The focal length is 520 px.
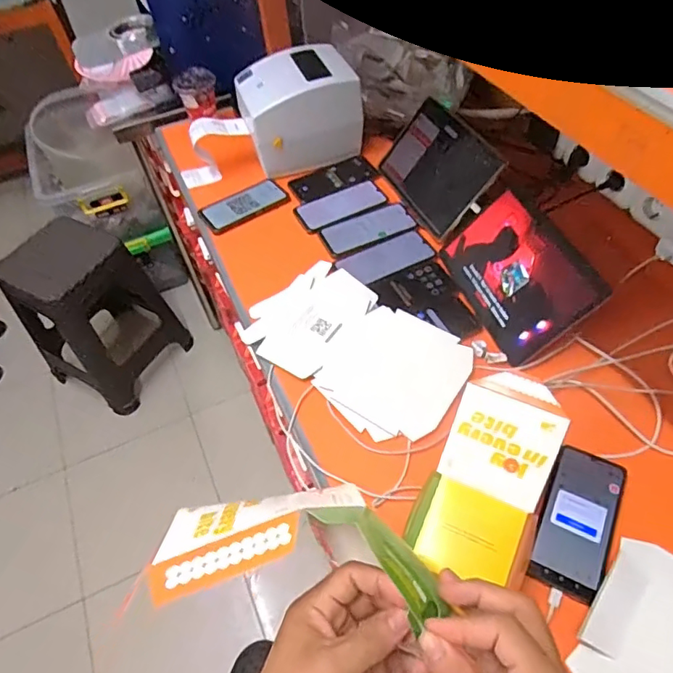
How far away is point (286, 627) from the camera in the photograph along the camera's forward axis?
0.352 meters

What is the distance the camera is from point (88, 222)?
5.919 ft

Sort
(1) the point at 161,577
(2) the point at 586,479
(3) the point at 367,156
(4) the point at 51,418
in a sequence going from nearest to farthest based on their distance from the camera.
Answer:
(1) the point at 161,577 → (2) the point at 586,479 → (3) the point at 367,156 → (4) the point at 51,418

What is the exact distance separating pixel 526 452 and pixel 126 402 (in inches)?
61.72

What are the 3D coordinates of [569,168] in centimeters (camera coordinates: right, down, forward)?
(43.2, -31.1, 96.3)

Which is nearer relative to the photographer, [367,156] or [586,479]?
[586,479]

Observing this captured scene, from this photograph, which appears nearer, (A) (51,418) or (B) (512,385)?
(B) (512,385)

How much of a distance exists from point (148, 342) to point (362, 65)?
1182 millimetres

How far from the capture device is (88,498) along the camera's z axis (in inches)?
67.53

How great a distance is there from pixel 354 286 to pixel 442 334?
168mm

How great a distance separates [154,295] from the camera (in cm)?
182.3

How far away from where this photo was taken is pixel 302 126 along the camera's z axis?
1.015 metres

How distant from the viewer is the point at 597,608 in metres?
0.544

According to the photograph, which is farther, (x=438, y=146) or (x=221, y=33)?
(x=221, y=33)

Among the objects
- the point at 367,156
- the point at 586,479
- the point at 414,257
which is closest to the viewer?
the point at 586,479

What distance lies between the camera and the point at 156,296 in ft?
5.984

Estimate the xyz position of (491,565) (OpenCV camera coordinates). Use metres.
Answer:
(0.152, 0.225, 0.512)

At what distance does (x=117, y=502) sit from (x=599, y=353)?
155.6cm

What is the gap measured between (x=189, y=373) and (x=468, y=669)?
1.646m

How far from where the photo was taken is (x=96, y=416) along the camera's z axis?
5.977 ft

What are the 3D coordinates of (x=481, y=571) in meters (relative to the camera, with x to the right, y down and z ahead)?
(0.144, 0.234, 0.518)

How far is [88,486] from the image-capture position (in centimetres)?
172.8

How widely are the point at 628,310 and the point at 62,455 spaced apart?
1.752m
